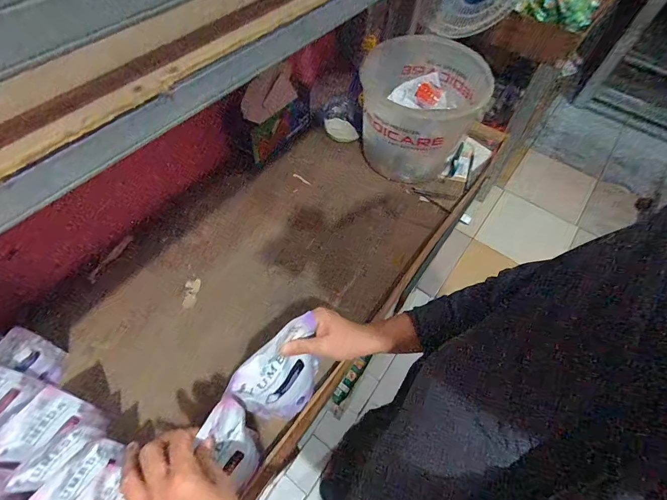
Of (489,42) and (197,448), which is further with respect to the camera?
(489,42)

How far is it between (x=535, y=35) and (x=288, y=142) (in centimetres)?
107.1

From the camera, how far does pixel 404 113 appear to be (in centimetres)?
63.6

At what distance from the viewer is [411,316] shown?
46.3 cm

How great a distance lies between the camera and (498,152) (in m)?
0.894

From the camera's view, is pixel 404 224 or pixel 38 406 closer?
pixel 38 406

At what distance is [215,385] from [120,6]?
1.732 feet

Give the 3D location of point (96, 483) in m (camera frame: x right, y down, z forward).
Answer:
(-0.256, 0.252, 0.370)

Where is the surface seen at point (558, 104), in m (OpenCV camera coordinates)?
(1.312, -0.850, 2.002)

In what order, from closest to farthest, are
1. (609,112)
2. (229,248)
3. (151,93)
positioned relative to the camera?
(151,93) < (229,248) < (609,112)

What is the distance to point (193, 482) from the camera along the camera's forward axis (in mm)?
291

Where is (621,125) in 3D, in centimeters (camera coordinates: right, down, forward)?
(172.9, -74.9, 205.4)

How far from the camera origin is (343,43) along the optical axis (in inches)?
30.15

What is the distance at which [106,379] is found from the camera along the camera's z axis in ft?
1.805

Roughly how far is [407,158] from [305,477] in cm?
107.1

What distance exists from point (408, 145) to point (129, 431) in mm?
696

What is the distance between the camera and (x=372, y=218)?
2.532 ft

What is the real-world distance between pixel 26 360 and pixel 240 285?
32.1 cm

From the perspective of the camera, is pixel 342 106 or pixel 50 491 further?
pixel 342 106

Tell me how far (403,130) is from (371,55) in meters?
0.244

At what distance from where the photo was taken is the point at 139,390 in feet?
1.812

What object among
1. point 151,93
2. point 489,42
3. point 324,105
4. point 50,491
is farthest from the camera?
point 489,42

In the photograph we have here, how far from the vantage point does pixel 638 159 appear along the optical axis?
6.206 feet
